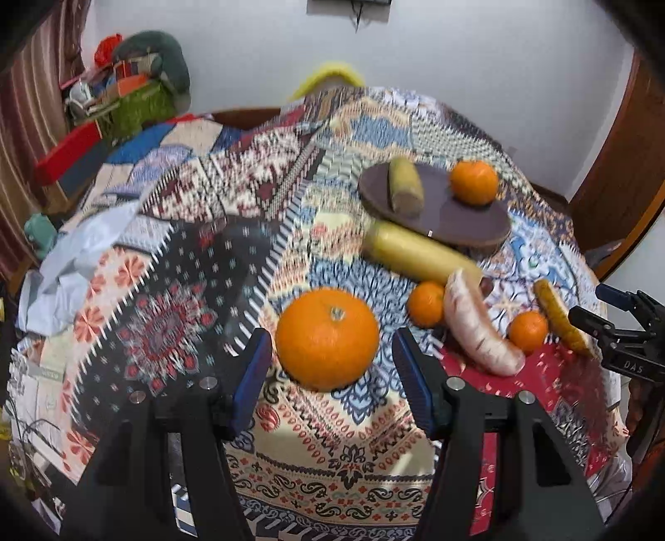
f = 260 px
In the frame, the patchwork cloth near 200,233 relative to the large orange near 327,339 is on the left.
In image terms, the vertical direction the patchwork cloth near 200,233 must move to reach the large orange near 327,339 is down.
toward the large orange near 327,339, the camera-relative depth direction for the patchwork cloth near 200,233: closer
